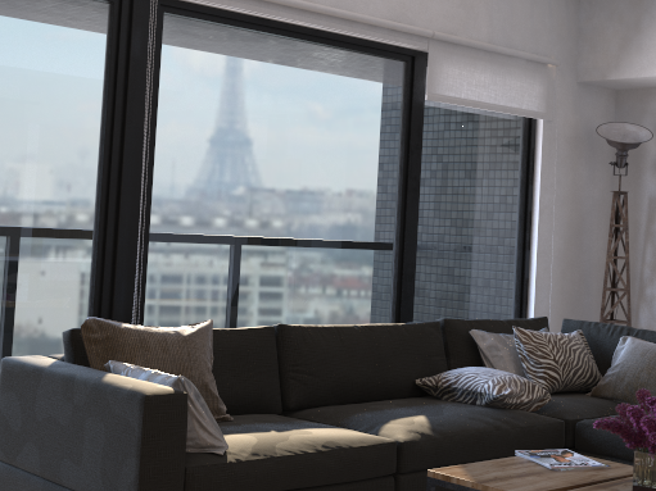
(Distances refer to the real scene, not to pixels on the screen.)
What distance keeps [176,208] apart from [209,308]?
1.58 feet

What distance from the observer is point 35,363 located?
409 cm

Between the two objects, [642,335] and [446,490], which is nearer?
[446,490]

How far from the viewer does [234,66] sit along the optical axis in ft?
17.0

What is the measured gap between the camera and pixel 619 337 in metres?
5.47

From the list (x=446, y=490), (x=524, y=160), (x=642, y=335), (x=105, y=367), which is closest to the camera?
(x=105, y=367)

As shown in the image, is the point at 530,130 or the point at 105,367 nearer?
the point at 105,367

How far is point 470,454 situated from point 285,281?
144cm

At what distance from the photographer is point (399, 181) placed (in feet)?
19.3

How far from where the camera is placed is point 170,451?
355cm

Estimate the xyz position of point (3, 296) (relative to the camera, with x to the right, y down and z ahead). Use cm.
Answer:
(-125, 19, 458)

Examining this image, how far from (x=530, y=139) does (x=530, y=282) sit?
0.83m

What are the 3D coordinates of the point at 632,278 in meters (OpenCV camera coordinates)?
(1.84, 0.21, 6.76)

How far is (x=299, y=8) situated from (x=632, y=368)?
2261mm

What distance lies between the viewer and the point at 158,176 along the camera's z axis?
196 inches

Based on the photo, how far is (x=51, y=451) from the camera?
391 centimetres

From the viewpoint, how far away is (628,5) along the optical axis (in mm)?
6354

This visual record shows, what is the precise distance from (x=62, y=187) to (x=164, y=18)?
0.87 meters

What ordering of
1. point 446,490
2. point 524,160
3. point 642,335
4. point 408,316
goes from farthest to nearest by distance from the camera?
point 524,160, point 408,316, point 642,335, point 446,490

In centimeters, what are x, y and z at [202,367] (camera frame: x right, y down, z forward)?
(-45, 44, 426)

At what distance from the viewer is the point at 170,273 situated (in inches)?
199

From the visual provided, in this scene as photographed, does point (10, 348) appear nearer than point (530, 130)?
Yes

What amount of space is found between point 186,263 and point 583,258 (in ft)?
8.87
